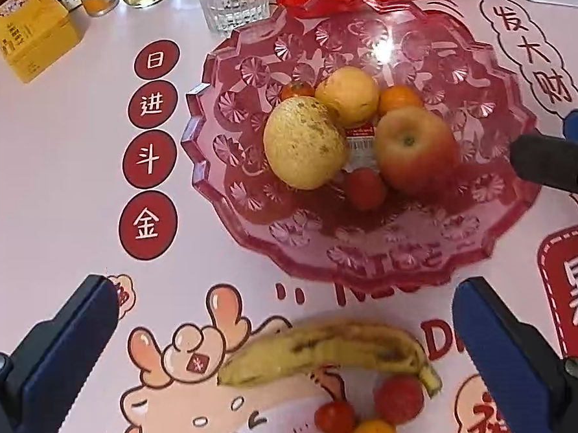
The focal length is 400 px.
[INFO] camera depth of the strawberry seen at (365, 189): 11 in
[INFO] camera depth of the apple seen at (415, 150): 11 in
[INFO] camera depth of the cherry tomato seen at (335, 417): 9 in
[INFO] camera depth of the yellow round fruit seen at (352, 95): 12 in
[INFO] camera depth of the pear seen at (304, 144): 11 in
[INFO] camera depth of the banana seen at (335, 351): 9 in
